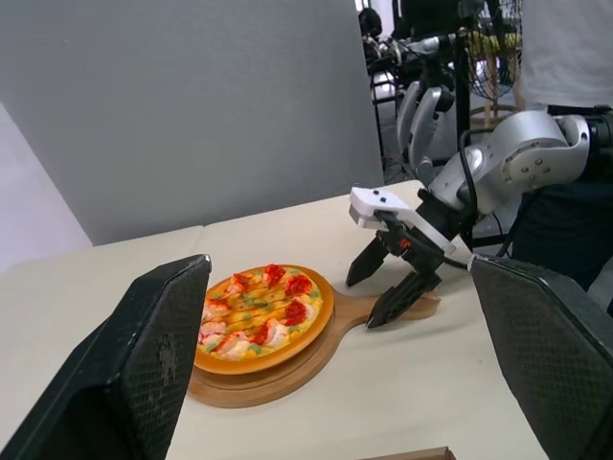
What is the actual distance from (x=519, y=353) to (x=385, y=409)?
0.251 meters

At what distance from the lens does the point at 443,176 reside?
35.5 cm

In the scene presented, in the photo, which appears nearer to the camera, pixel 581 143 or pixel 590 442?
pixel 590 442

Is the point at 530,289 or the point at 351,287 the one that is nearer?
the point at 530,289

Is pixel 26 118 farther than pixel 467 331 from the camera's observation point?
Yes

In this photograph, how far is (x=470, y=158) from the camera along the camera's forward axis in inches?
13.23

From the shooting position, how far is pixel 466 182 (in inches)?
13.02

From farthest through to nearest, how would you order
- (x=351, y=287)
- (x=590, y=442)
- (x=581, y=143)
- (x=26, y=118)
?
(x=26, y=118) → (x=351, y=287) → (x=581, y=143) → (x=590, y=442)

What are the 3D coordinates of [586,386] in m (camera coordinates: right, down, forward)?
(0.045, 0.025, 0.061)

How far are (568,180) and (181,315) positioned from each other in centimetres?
35.3

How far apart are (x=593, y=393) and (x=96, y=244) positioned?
92.1 centimetres

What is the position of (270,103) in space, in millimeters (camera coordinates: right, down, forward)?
(-66, -225, 672)

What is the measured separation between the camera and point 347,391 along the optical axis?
0.322m

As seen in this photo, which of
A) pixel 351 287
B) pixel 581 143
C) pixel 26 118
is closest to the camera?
pixel 581 143

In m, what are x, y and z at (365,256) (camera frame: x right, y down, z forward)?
(0.063, 0.028, 0.416)

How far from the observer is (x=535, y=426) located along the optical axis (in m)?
0.076

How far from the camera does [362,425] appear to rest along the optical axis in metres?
0.294

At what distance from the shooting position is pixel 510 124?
1.037ft

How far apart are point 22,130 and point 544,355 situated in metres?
0.914

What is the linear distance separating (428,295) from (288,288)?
14.5cm

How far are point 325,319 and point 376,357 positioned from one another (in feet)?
0.194

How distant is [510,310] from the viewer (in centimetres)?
8.2

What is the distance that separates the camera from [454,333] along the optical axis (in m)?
0.348
